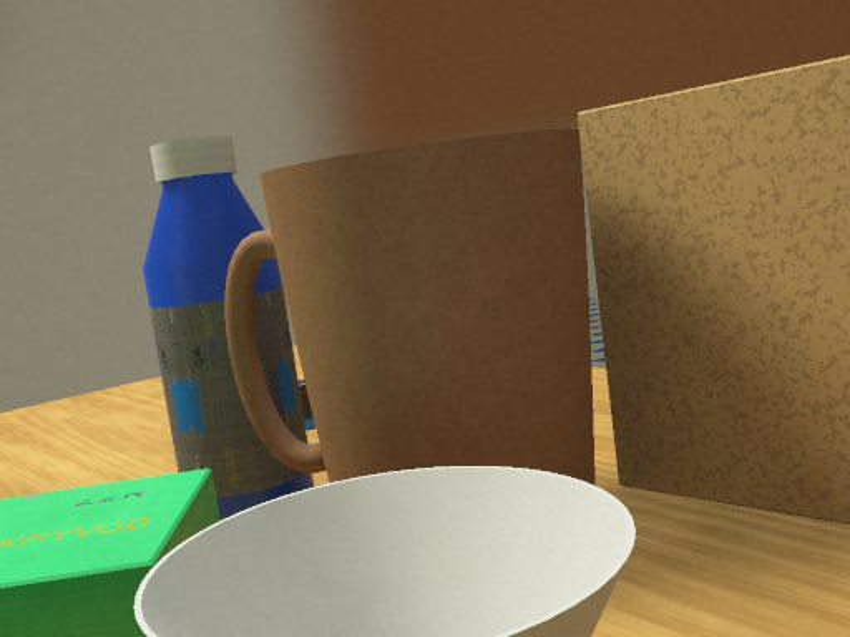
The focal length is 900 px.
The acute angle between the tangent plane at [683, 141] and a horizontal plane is 90°.
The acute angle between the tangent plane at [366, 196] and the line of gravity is 2°.
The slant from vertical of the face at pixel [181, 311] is 1°.
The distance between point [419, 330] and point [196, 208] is 5 inches.
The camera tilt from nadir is 83°.
